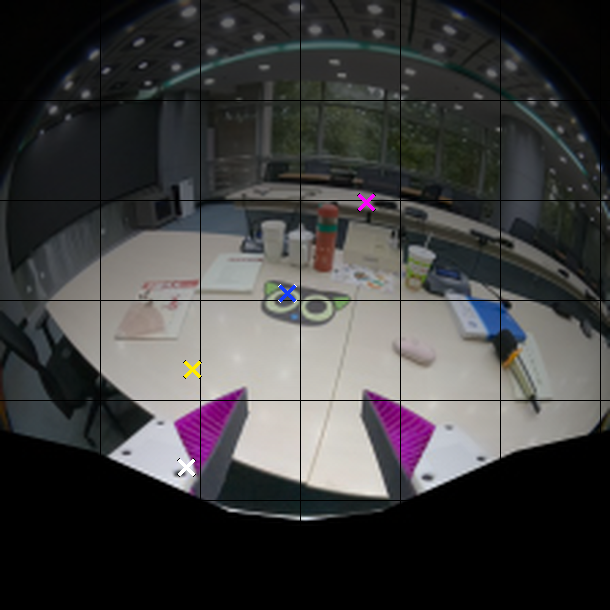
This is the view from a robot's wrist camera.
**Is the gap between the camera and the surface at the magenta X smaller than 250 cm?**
Yes.

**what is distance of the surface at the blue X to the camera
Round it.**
68 cm.

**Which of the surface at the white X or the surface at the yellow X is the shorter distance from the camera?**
The surface at the white X.

